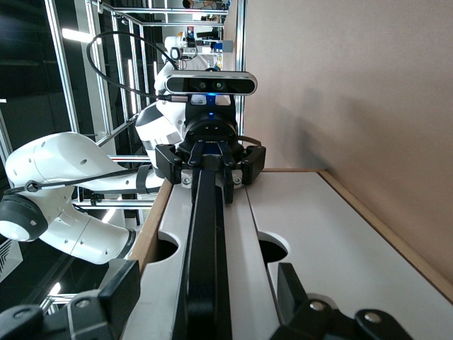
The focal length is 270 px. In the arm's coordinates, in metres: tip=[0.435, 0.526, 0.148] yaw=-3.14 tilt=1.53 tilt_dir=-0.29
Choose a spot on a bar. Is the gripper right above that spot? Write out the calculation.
Bar: at (204, 226)
Where the gripper would land: (210, 270)
Offset right in the image: about 0.003 m
Offset up in the image: about 0.027 m
Image right, in the arm's axes = (cos(yaw), sin(yaw)) = (cos(-3.14), sin(-3.14)) = (-1.000, -0.002)
Image up, in the arm's axes = (-sin(yaw), cos(yaw)) = (0.002, -1.000)
Move = offset right * image right + offset up * image up = 0.003 * (-1.000, -0.002) + 0.027 * (0.002, -1.000) = (-0.003, -0.027) m
New position = tip + move = (0.435, 0.526) + (-0.003, -0.027) = (0.432, 0.499) m
Distance to move = sqrt((-0.003)^2 + (-0.027)^2) = 0.027 m
Lined up (within 0.02 m)? 0.027 >= 0.02, so no
